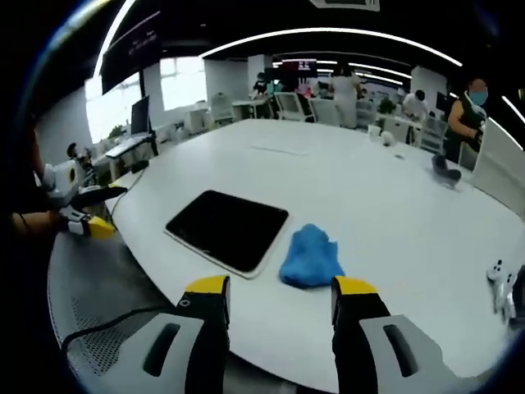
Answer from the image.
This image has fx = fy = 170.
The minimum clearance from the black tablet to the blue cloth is 31 mm.
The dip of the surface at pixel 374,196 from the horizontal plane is 0 degrees.
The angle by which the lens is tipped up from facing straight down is 55 degrees.
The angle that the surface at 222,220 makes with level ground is 1 degree.
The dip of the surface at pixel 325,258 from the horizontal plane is 29 degrees.
